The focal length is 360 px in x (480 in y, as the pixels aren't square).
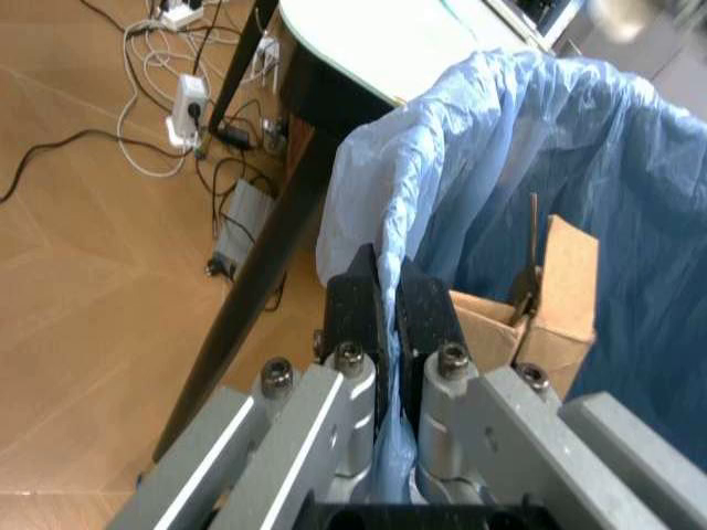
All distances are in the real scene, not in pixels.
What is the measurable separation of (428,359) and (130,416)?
0.846 meters

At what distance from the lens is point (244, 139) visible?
1274 millimetres

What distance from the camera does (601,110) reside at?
21.0 centimetres

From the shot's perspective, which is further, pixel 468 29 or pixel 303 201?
pixel 468 29

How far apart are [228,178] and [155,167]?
0.218 meters

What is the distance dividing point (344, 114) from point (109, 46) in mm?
1285

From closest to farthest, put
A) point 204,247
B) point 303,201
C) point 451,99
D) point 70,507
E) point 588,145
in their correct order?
point 451,99
point 588,145
point 303,201
point 70,507
point 204,247

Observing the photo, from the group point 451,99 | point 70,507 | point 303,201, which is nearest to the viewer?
point 451,99

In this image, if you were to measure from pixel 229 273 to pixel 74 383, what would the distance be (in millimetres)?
403

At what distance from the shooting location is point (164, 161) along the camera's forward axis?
1078mm

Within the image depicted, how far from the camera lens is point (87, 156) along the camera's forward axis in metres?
0.952

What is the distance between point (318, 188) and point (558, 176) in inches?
8.13

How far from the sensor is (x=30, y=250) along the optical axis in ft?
2.567

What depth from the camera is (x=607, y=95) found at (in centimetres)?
20.5

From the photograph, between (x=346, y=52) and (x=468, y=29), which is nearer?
(x=346, y=52)

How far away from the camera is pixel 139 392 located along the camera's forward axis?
0.776 meters

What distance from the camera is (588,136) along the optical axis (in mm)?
218

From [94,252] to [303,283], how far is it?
1.854 feet

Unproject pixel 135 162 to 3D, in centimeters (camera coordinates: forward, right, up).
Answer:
(102.3, -62.5, 22.6)

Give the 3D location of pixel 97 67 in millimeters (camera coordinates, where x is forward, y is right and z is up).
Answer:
(1098, -790, 465)

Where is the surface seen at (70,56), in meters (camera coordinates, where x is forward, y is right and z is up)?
(1.062, -0.846, 0.474)

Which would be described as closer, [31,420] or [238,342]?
[238,342]

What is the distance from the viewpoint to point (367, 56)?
246mm
